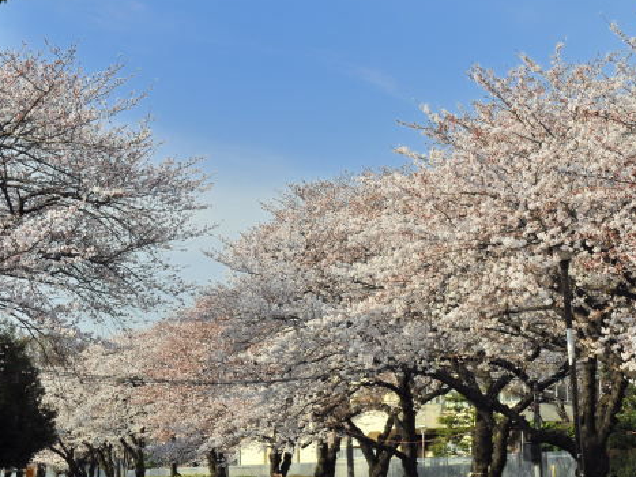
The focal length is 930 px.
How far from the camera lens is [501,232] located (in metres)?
16.2

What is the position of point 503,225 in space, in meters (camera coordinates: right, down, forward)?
(3.22, -0.22, 16.19)

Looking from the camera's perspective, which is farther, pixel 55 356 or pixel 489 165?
pixel 55 356

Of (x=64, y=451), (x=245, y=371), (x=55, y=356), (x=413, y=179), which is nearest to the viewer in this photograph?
(x=413, y=179)

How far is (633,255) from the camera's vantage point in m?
13.5

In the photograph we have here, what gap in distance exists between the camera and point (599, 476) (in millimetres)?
17976

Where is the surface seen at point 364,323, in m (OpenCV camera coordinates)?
(0.94, 1.73, 18.91)

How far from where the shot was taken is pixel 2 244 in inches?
571

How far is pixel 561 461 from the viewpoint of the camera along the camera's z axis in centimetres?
4020

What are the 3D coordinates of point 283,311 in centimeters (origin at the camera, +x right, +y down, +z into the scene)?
(-86, 185, 2361)

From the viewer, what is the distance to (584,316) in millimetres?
17078

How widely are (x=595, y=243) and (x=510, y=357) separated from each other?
6.90m

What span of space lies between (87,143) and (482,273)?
771 cm

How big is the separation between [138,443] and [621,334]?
47.4m

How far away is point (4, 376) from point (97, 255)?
1264 centimetres

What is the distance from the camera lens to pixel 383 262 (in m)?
18.4

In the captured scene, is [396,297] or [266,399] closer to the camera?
[396,297]

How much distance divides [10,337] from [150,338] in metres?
17.7

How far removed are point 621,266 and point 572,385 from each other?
2.76m

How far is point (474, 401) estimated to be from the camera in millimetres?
19315

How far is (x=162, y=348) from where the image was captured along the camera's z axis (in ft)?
125

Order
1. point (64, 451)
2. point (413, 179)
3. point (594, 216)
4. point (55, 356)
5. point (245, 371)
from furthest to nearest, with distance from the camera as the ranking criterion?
1. point (64, 451)
2. point (245, 371)
3. point (55, 356)
4. point (413, 179)
5. point (594, 216)

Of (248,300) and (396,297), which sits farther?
(248,300)
